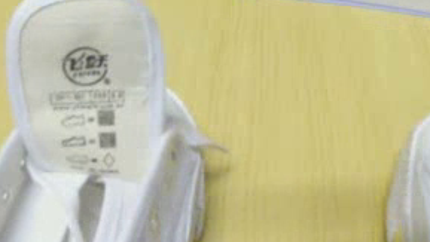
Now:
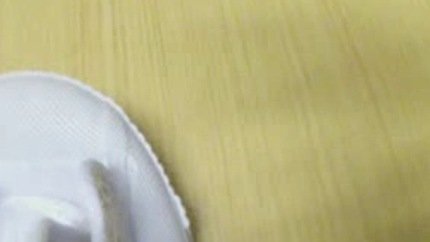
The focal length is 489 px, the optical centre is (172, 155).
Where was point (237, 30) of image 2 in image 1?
out of view
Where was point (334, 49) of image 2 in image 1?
out of view
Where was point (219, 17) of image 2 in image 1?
out of view
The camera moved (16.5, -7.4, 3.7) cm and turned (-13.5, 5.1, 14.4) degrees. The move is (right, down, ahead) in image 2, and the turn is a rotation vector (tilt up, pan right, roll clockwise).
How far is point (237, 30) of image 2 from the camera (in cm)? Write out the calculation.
Same point in image 1: out of view, so can't triangulate
Estimated depth ≈ 22.2 cm
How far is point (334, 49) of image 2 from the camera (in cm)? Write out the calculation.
Same point in image 1: out of view, so can't triangulate
Estimated depth ≈ 21.5 cm
